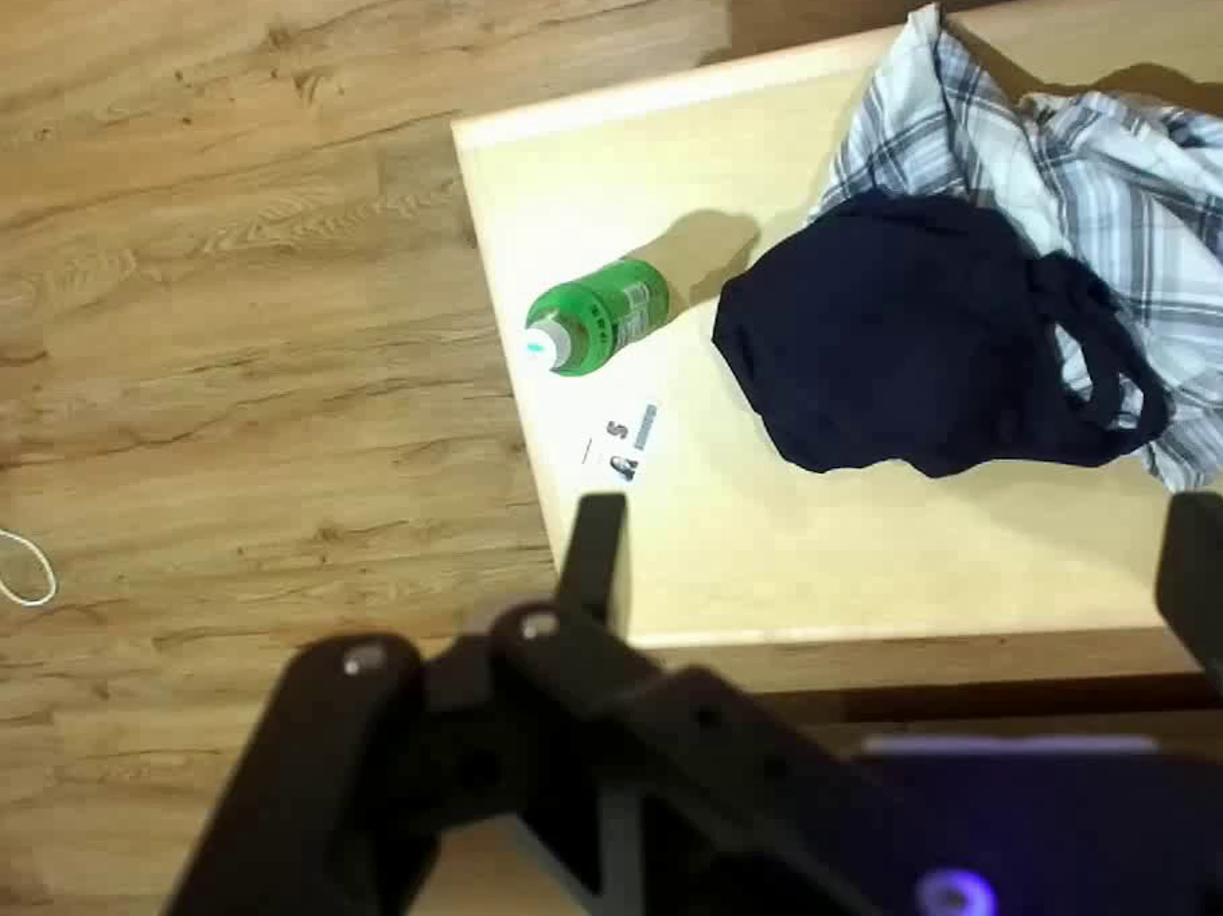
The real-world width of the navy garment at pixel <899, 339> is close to 208 mm.
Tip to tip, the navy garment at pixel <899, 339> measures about 311 mm.
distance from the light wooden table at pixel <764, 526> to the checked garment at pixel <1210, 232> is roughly 418 mm
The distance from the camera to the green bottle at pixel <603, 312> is 687 mm.
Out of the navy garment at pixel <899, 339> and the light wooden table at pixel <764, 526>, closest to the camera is the navy garment.
